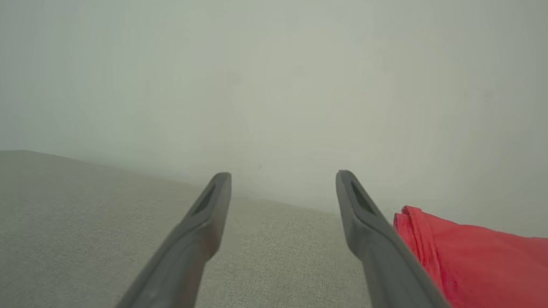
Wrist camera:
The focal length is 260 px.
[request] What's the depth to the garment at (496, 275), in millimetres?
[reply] 218 mm.
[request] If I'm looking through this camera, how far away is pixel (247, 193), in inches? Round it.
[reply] 25 in.
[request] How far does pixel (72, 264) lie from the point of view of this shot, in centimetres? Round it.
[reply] 28 cm.
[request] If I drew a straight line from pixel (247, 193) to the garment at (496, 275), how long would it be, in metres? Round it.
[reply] 0.49 m.
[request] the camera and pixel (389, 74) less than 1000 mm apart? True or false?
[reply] True.
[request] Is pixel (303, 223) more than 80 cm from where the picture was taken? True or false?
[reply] False.
